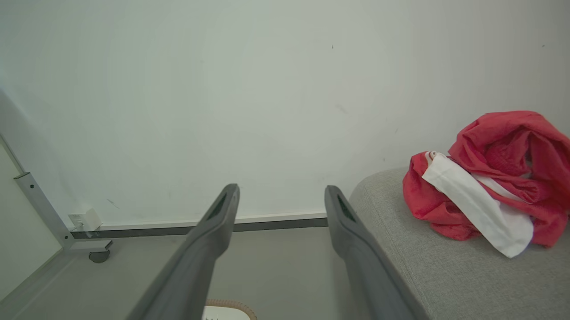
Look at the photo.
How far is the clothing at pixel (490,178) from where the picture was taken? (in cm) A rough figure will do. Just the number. 24
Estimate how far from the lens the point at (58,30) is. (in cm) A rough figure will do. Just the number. 58
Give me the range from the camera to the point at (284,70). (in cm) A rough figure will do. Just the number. 59
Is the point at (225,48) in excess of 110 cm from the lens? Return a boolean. false
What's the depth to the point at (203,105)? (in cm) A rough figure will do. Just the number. 65
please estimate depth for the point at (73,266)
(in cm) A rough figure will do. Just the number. 81
